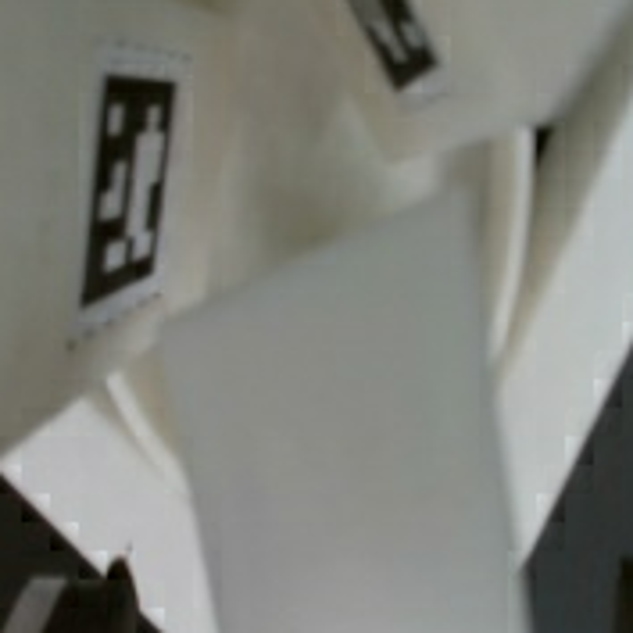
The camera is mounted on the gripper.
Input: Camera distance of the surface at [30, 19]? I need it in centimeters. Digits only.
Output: 6.3
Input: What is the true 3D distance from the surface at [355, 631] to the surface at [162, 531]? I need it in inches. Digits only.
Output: 3.1
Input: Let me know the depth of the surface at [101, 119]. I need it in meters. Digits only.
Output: 0.080
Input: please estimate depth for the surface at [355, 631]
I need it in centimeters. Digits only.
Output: 6.6
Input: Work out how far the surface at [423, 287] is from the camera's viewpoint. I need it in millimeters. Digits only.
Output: 60
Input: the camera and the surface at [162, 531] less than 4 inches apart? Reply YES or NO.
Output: NO
